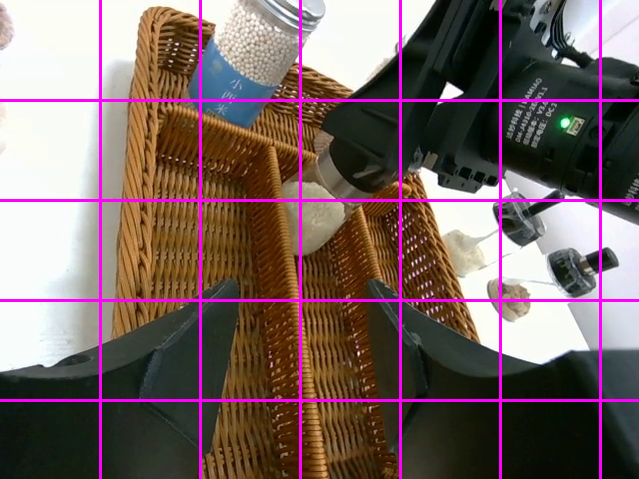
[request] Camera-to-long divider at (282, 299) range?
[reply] 10.4 inches.
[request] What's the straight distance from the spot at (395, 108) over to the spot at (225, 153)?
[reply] 5.9 inches.
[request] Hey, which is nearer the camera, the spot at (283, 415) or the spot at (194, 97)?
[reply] The spot at (283, 415).
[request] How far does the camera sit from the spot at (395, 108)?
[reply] 8.7 inches.
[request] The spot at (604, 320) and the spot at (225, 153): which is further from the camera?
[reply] The spot at (604, 320).
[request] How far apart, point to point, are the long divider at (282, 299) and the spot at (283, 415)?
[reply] 2.9 inches.
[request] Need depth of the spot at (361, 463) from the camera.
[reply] 11.0 inches.
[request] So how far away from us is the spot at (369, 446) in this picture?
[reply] 11.4 inches.
